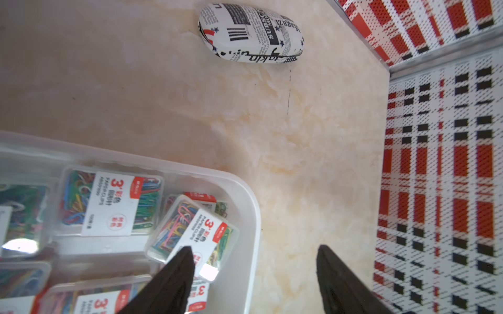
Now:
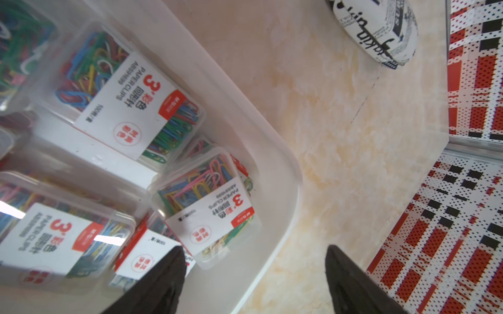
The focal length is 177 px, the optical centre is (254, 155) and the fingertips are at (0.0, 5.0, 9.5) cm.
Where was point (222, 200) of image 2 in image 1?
[197, 229]
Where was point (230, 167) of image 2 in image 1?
[193, 205]
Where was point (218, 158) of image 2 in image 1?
[183, 204]
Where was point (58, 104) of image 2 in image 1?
[66, 228]
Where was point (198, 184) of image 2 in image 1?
[176, 228]
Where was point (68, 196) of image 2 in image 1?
[98, 282]
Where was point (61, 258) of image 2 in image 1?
out of view
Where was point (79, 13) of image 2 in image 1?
[57, 167]
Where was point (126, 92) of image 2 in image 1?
[103, 198]
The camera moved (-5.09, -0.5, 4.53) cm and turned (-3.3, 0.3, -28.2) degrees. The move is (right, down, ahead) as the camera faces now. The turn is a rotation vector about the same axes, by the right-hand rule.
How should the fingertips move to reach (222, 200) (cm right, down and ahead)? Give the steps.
In image 1: (197, 229)
Lens distortion: small
With the camera's turn undone = (197, 229) rotated by (3.3, -0.3, 28.2) degrees = (172, 183)
Shift in x = 172 - 222 = -50 px
Pixels from centre = 172 - 254 = -82 px
Depth = (focal length · move right - pixels from centre · move ahead) / shift = (177 · (-5.09) - (-82) · 4.53) / (-50) = (-900.93 - (-371.46)) / (-50) = -529.47 / (-50) = 10.6 cm
Right of the camera = (x - centre x) · depth / focal length = (222 - 254) · 10.6 / 177 = -1.9 cm
Down from the camera = (y - centre y) · depth / focal length = (200 - 155) · 10.6 / 177 = 2.7 cm
From the fingertips = (right, down, depth) - fingertips = (-1.9, 2.7, 10.6) - (0.0, 5.0, 9.5) = (-1.9, -2.3, 1.1) cm
Between the fingers? no
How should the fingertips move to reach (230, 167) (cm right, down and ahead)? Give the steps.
In image 1: (193, 205)
Lens distortion: small
With the camera's turn undone = (193, 205) rotated by (3.3, -0.3, 28.2) degrees = (179, 160)
Shift in x = 179 - 230 = -51 px
Pixels from centre = 179 - 254 = -75 px
Depth = (focal length · move right - pixels from centre · move ahead) / shift = (177 · (-5.09) - (-75) · 4.53) / (-51) = (-900.93 - (-339.75)) / (-51) = -561.18 / (-51) = 11.0 cm
Right of the camera = (x - centre x) · depth / focal length = (230 - 254) · 11.0 / 177 = -1.5 cm
Down from the camera = (y - centre y) · depth / focal length = (167 - 155) · 11.0 / 177 = 0.7 cm
From the fingertips = (right, down, depth) - fingertips = (-1.5, 0.7, 11.0) - (0.0, 5.0, 9.5) = (-1.5, -4.3, 1.5) cm
Between the fingers? no
